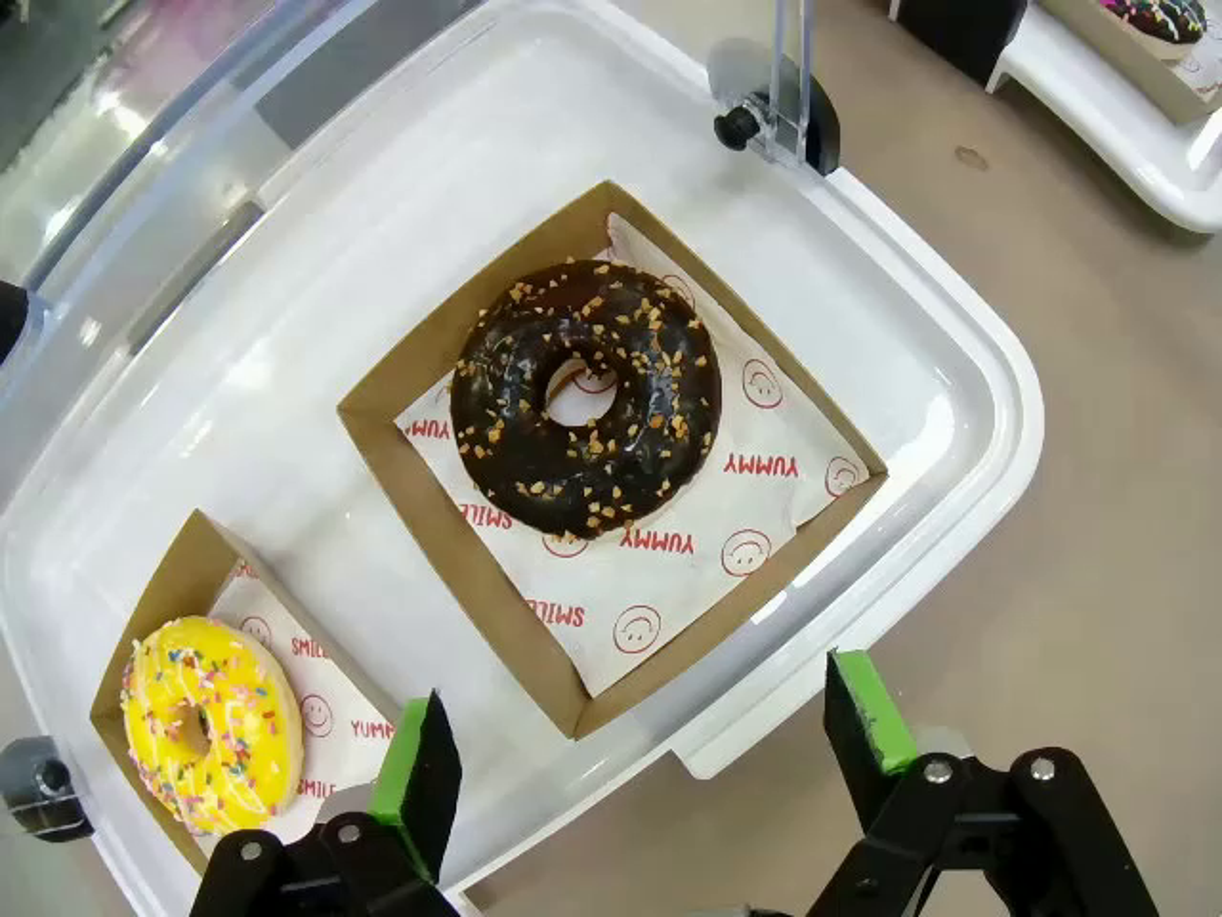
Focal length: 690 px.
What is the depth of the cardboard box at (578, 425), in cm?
23.6
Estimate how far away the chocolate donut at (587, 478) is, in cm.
22.6
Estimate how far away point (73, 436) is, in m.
0.282
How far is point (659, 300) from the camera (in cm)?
21.4
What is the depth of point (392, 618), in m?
0.250
